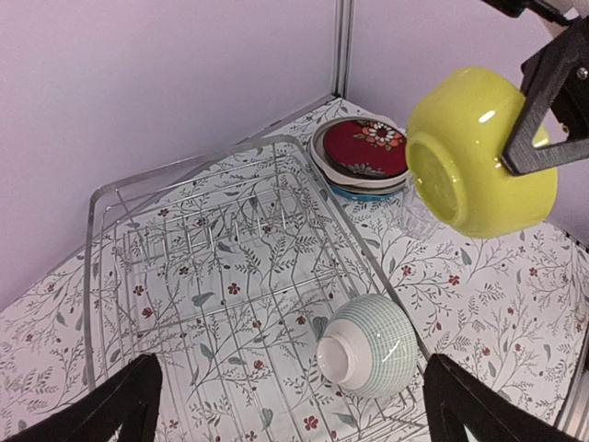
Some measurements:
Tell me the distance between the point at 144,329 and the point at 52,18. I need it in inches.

Best guess: 16.6 in.

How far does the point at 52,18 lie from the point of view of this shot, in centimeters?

25.4 cm.

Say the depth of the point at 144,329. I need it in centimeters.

Around 37.0 cm.

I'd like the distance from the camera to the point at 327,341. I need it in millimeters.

Estimated at 275 mm.

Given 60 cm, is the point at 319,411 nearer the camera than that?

yes

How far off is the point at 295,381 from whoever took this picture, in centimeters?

That's 33.2 cm.

